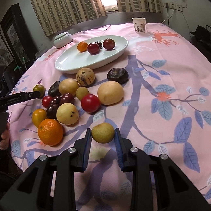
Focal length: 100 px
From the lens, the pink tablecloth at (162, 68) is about 19.6 cm away.
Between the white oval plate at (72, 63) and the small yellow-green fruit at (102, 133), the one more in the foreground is the small yellow-green fruit.
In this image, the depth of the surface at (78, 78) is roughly 20.5 cm.
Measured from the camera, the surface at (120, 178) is 8.7 cm away.
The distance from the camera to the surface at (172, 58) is 20.3 cm.
